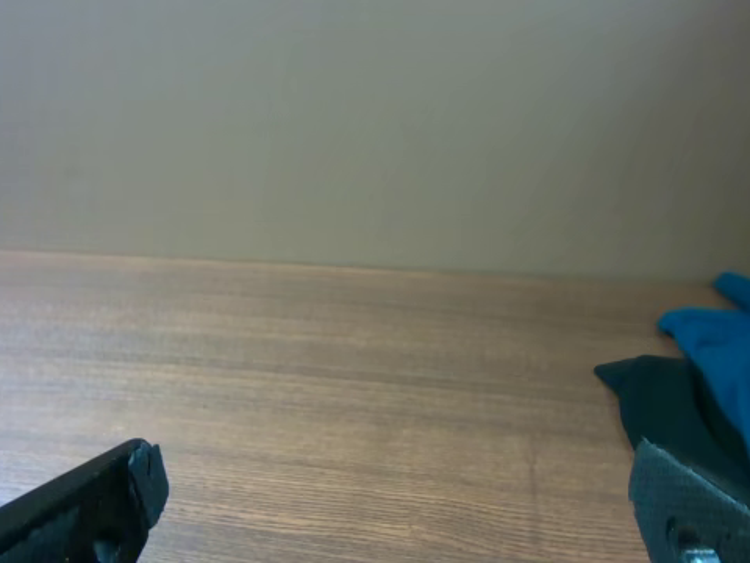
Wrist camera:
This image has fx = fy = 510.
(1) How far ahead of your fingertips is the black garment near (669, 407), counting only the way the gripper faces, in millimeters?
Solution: 232 millimeters
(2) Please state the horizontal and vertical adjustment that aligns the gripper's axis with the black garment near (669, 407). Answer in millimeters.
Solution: 200 millimeters to the right, 171 millimeters down
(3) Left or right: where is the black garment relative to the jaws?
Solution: right
